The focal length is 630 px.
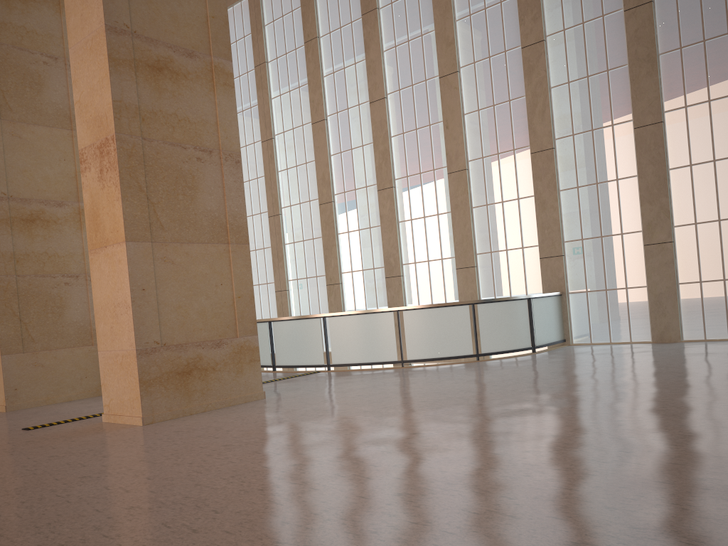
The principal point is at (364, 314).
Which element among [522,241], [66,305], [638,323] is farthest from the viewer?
[522,241]

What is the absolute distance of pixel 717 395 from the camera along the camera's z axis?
32.1 ft

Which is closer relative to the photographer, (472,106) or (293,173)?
(472,106)

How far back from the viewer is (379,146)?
24952 millimetres

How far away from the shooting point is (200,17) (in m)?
13.6

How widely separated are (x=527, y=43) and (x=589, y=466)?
58.8ft

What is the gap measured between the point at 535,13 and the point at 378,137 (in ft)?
23.8

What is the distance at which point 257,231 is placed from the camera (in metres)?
30.2

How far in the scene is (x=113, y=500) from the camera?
22.8ft

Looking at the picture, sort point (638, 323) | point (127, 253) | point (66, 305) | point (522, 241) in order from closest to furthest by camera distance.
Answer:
point (127, 253), point (66, 305), point (638, 323), point (522, 241)

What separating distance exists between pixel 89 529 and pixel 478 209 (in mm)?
18736

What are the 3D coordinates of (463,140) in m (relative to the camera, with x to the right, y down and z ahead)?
(3.58, -6.22, 22.52)

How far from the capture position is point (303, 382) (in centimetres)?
1678

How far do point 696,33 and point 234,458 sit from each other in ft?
57.3

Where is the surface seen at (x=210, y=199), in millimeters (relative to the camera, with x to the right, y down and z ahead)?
(-3302, -2475, 13558)

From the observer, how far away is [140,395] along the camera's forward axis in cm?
1199

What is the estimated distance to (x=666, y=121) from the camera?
18355 millimetres

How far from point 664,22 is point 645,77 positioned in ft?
5.20

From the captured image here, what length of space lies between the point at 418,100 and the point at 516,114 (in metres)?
4.19

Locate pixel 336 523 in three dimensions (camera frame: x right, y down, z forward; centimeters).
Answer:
(-24, 184, 554)

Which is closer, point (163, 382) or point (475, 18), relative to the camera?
point (163, 382)

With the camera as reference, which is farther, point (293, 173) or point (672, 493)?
point (293, 173)

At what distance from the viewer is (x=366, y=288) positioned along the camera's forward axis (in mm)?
26087
